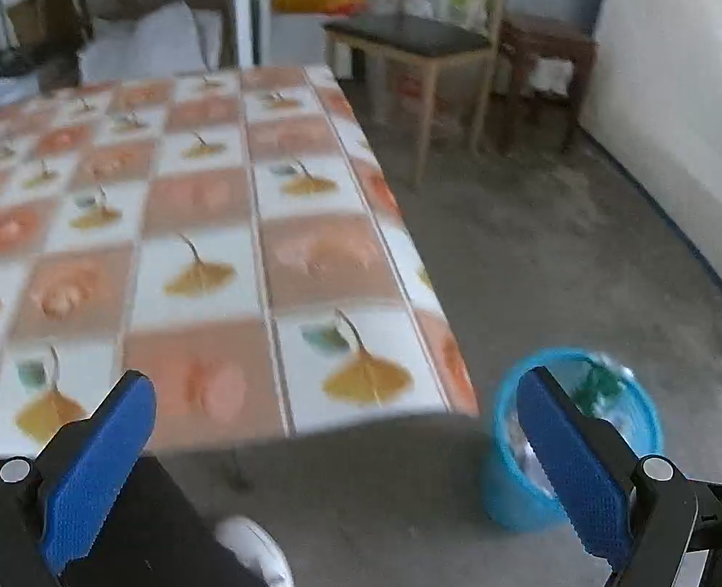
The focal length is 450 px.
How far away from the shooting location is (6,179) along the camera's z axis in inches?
14.89

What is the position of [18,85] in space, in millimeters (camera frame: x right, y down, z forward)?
(-1024, -599, 941)

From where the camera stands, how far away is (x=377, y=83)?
139.8 centimetres

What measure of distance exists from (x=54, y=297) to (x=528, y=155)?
4.659 feet

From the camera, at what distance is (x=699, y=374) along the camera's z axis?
2.538ft

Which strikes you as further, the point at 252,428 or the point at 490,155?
the point at 490,155

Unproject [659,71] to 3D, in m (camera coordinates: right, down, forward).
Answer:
(0.968, -0.674, 1.063)

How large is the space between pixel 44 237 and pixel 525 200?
1155mm

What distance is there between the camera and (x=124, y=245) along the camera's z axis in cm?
30.9

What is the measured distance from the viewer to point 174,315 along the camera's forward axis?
26.3 centimetres

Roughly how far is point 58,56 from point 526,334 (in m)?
1.549

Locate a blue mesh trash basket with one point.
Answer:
[508, 490]

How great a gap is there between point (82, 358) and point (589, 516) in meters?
0.267

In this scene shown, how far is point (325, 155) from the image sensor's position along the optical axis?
0.414m

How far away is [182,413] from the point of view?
0.218 meters

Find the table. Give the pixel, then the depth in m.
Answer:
(180, 239), 0.316 m

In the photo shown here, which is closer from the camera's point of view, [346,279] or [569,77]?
[346,279]

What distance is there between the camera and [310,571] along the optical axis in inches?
21.42

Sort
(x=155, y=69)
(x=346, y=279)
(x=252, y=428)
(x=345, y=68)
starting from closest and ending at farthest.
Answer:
1. (x=252, y=428)
2. (x=346, y=279)
3. (x=155, y=69)
4. (x=345, y=68)
